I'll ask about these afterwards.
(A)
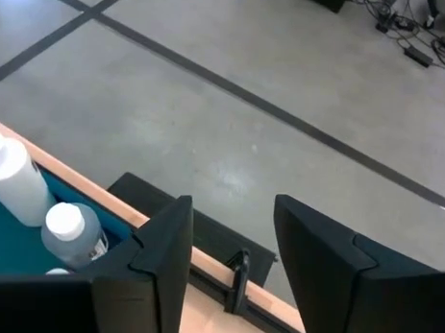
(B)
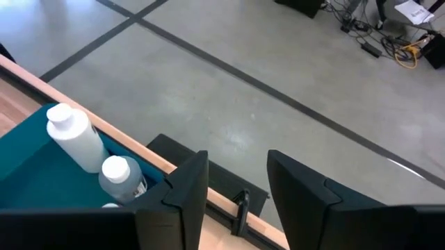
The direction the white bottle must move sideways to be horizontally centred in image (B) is right.
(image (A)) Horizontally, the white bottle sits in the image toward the left.
